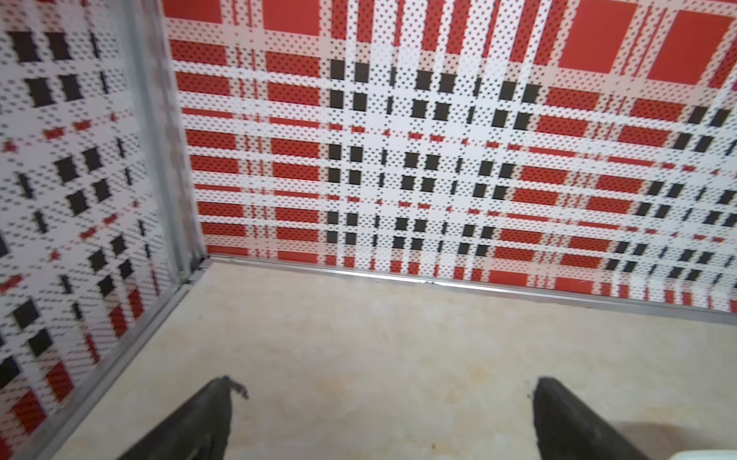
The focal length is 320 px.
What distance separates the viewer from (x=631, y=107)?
40.1 centimetres

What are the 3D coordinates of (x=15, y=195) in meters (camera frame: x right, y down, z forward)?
(-0.309, -0.029, 0.285)

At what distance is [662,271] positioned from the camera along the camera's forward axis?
1.691ft

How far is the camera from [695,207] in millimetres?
464

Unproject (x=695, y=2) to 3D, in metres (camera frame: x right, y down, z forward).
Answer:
(0.376, -0.245, 0.339)

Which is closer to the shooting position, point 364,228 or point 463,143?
point 463,143

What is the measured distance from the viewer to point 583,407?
78 mm

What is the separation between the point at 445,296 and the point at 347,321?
0.16 m

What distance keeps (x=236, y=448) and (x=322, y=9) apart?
0.43 metres

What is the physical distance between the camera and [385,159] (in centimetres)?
45.1

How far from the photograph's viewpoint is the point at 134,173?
407 mm

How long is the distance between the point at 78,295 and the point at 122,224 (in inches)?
3.40

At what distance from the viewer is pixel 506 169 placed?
1.480 feet

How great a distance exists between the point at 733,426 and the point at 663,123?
0.34 m

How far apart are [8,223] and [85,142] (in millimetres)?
100

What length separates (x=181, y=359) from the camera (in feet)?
1.20

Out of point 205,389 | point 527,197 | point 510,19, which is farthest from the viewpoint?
point 527,197

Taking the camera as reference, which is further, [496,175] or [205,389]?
[496,175]

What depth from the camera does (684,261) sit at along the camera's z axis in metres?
0.51

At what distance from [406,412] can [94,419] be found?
0.29m

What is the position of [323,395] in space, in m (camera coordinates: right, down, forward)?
(-0.045, 0.159, 0.334)

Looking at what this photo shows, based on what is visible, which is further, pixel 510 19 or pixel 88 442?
pixel 510 19

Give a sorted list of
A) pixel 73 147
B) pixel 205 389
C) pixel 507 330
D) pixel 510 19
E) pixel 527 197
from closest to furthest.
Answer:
pixel 205 389 → pixel 73 147 → pixel 510 19 → pixel 507 330 → pixel 527 197
